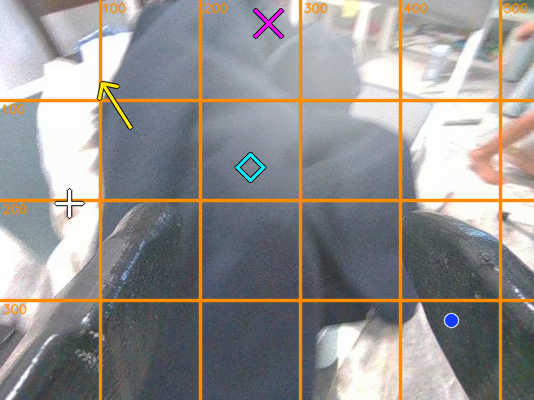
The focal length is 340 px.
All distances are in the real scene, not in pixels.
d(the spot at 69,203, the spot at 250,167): 13.4 cm
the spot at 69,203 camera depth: 21.8 cm
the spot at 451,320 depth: 7.6 cm
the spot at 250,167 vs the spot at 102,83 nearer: the spot at 250,167
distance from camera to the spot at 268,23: 26.4 cm
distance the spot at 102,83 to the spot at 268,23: 13.2 cm
